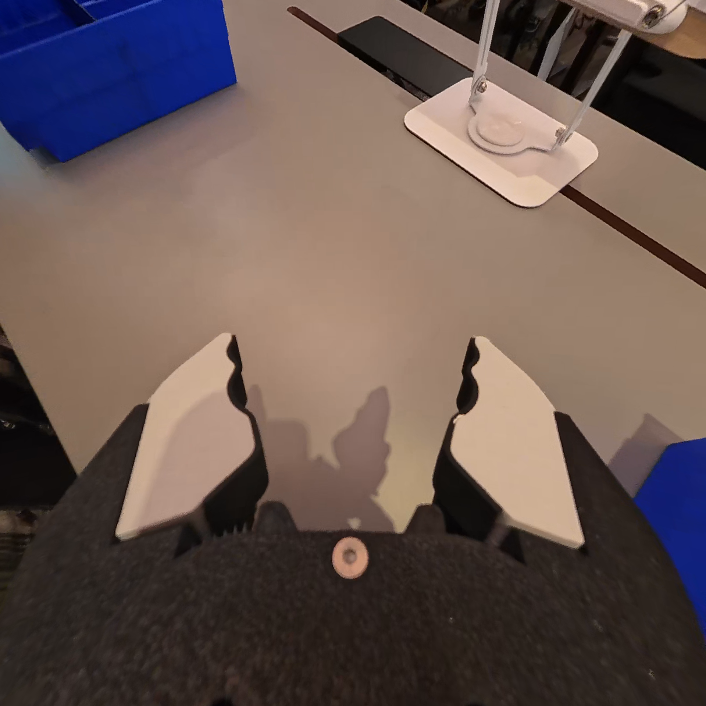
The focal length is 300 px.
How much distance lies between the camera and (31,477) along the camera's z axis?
83.1cm

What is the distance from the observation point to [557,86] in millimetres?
1591

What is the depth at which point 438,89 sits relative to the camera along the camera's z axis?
0.44 metres

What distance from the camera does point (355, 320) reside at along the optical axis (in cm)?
30.1

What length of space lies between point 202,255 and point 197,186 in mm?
106

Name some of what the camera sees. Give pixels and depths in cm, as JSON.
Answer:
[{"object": "blue bin", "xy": [114, 88], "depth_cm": 35.4}, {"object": "white stand", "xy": [500, 153], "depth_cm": 38.2}, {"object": "bare grey counter", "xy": [343, 236], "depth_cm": 34.0}]

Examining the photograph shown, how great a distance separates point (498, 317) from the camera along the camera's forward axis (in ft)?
1.00

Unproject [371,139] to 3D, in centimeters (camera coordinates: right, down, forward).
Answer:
(2.6, -28.8, 40.0)

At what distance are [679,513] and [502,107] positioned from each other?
1.649 ft

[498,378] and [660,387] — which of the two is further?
[660,387]

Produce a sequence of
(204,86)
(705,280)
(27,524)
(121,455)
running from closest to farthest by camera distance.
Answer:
(121,455) → (705,280) → (204,86) → (27,524)

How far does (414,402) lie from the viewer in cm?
27.2

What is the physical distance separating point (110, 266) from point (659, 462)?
1.832 ft

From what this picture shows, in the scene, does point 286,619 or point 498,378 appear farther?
point 498,378

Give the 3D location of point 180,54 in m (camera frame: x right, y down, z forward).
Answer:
(-0.217, -0.375, 0.372)

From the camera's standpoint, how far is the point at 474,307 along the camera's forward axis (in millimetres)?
308

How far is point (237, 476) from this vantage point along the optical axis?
2.59 inches

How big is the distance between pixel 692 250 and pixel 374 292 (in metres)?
0.37
